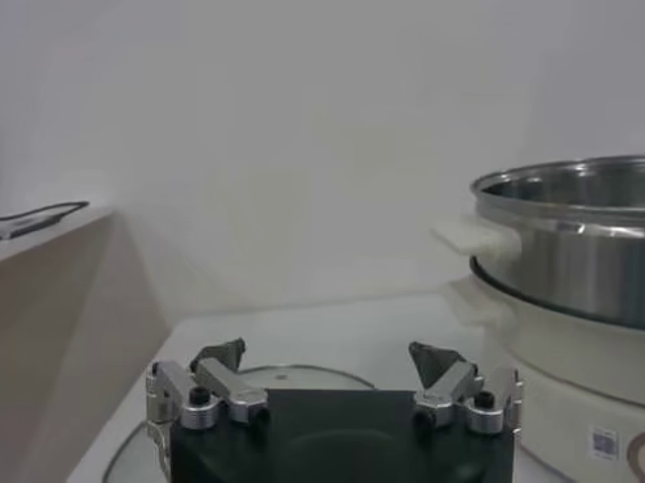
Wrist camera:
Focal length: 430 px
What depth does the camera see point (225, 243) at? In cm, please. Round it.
about 70 cm
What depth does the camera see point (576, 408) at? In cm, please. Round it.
about 31 cm
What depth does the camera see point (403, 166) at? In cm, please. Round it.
about 67 cm
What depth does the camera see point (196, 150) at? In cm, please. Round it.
about 67 cm
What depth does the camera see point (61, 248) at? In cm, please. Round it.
about 70 cm
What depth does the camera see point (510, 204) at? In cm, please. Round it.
about 32 cm
